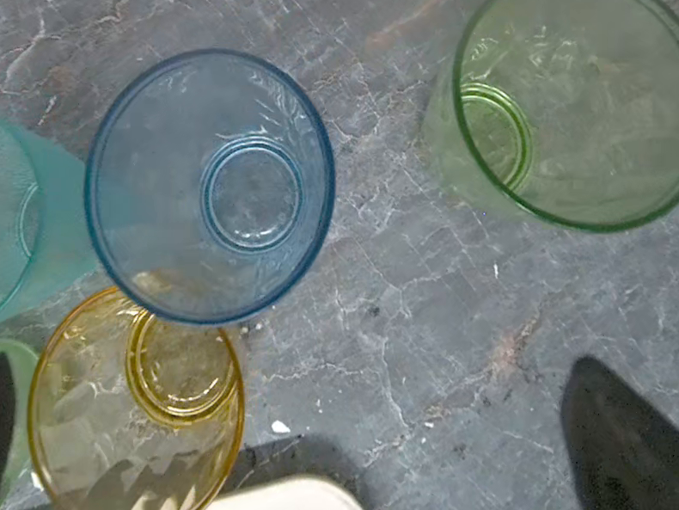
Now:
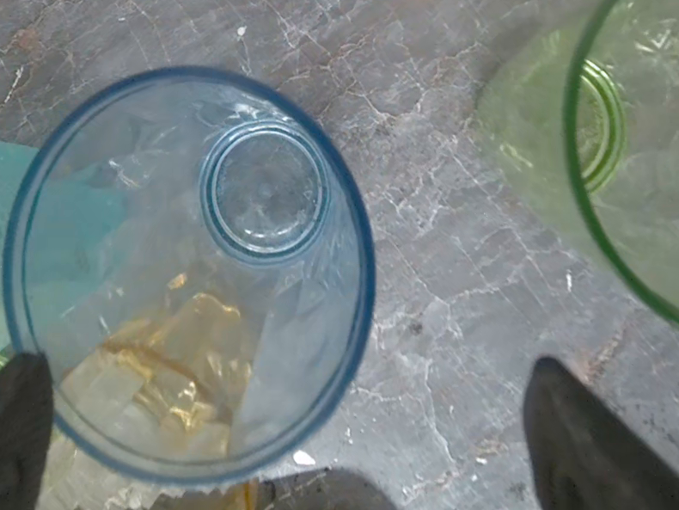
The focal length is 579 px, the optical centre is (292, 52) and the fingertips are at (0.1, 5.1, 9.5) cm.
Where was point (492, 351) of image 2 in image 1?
[436, 329]
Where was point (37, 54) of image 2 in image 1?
[68, 86]
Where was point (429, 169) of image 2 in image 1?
[384, 180]
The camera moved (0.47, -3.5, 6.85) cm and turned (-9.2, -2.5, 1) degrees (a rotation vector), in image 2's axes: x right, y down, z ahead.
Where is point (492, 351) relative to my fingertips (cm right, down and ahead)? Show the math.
In image 1: (436, 329)
Lens distortion: small
Without the rotation = (436, 329) rotated by (9.2, 2.5, -1) degrees = (457, 222)
Shift in y = 222 - 351 = -129 px
Pixels from centre = 222 - 52 = 170 px
Depth = (focal length * move down - pixels from centre * move ahead) / shift = (579 * (-3.5) - 170 * 6.85) / (-129) = (-2026.5 - 1164.5) / (-129) = -3191 / (-129) = 24.7 cm
Right of the camera: about 8.6 cm
Down from the camera: about 11.9 cm
From the fingertips = (right, down, depth) - fingertips = (8.6, 11.9, 24.7) - (0.1, 5.1, 9.5) = (8.5, 6.8, 15.2) cm
Between the fingers? no
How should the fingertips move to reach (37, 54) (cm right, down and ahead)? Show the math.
In image 1: (68, 86)
Lens distortion: small
Without the rotation = (68, 86) rotated by (9.2, 2.5, -1) degrees = (96, -3)
Shift in x = 96 - 37 = 59 px
Pixels from centre = 96 - 292 = -196 px
Depth = (focal length * move right - pixels from centre * move ahead) / shift = (579 * 0.47 - (-196) * 6.85) / 59 = (272.13 - (-1342.6)) / 59 = 1614.73 / 59 = 27.4 cm
Right of the camera = (x - centre x) * depth / focal length = (37 - 292) * 27.4 / 579 = -12.1 cm
Down from the camera = (y - centre y) * depth / focal length = (54 - 52) * 27.4 / 579 = 0.1 cm
From the fingertips = (right, down, depth) - fingertips = (-12.1, 0.1, 27.4) - (0.1, 5.1, 9.5) = (-12.2, -5.0, 17.9) cm
Between the fingers? no
